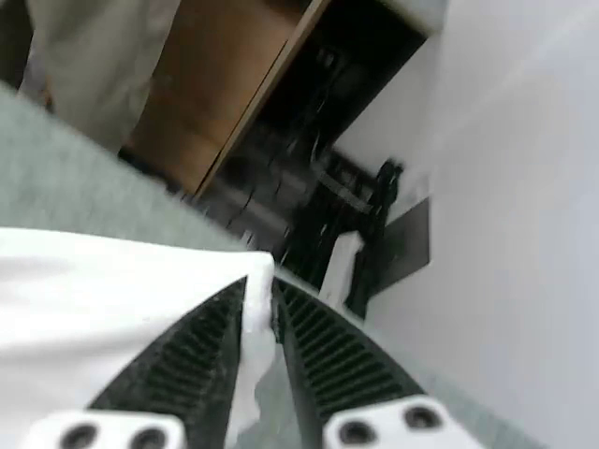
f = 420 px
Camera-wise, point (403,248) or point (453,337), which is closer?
point (453,337)
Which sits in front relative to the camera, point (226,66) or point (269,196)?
point (226,66)
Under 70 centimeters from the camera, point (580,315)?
yep
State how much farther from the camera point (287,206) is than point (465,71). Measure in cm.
25.9 centimeters
